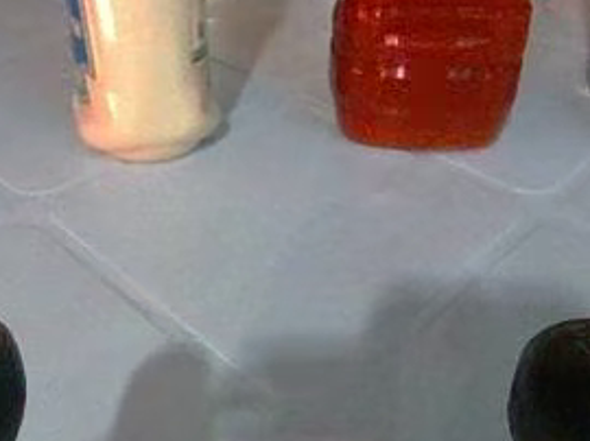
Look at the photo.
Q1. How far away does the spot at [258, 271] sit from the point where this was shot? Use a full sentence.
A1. The range from the camera to the spot at [258, 271] is 0.217 m.

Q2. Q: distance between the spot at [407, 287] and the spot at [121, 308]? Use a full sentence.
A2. Going straight from the spot at [407, 287] to the spot at [121, 308] covers 0.067 m.

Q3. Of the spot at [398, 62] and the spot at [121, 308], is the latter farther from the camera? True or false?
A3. False.

